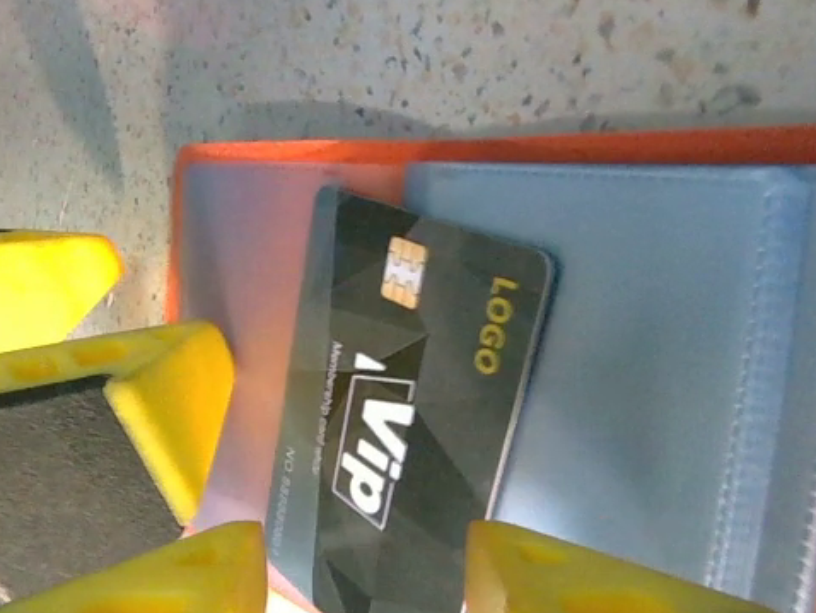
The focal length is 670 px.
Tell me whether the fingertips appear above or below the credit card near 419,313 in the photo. below
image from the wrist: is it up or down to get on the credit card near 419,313 up
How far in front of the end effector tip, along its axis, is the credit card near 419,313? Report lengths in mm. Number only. 34
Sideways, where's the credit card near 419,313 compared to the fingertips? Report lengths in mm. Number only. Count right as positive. 9
